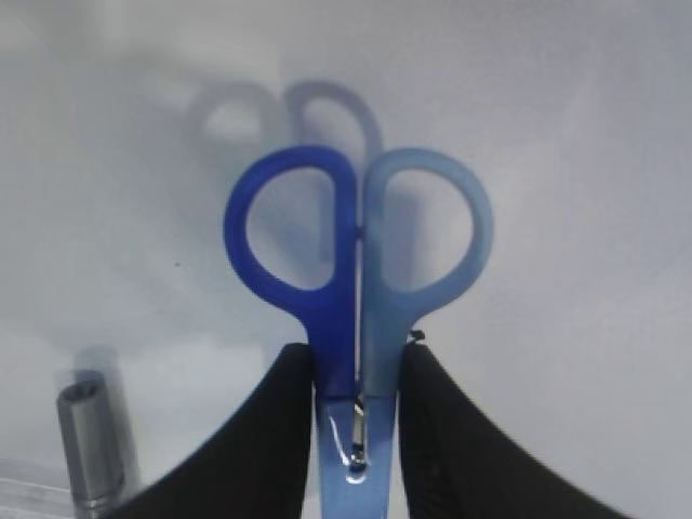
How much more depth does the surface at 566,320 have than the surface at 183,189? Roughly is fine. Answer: Around 24 millimeters.
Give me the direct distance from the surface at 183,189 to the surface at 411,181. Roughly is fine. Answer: Around 60 millimeters.
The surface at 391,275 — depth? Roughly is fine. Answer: Around 151 millimeters.
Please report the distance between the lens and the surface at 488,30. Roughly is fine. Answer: Around 134 millimeters.
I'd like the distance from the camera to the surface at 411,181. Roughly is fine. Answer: Around 143 millimeters.
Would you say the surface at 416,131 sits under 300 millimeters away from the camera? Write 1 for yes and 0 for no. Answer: 1
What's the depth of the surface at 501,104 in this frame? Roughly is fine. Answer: Around 140 millimeters.
